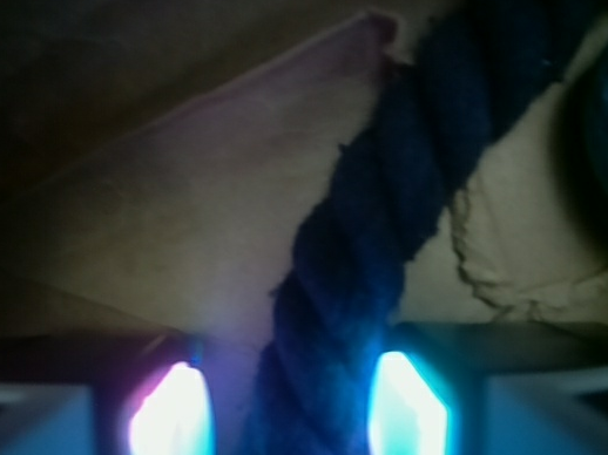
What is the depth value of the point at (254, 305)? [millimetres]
About 64 millimetres from the camera.
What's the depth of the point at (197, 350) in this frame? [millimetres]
64 millimetres from the camera.
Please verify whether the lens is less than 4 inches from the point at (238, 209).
yes
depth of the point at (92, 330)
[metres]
Depth: 0.065 metres.
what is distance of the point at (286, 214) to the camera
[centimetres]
Roughly 6.3 centimetres.
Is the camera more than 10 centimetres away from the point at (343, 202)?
no
